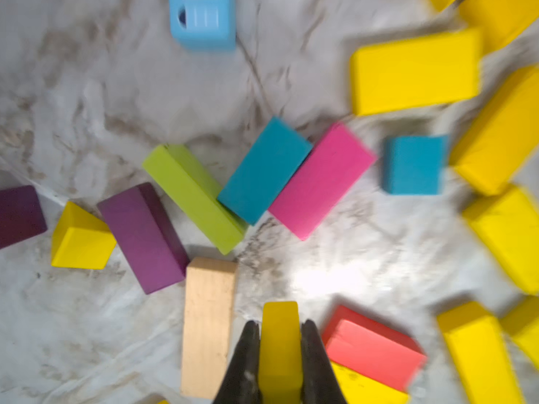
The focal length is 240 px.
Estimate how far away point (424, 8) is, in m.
0.13
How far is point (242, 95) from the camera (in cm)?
14.0
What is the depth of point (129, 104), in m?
0.14
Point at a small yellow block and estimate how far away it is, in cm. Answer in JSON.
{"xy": [82, 238], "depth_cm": 14.4}
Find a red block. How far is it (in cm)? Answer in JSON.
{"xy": [371, 348], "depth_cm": 15.3}
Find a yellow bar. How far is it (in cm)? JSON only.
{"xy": [470, 327], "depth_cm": 15.0}
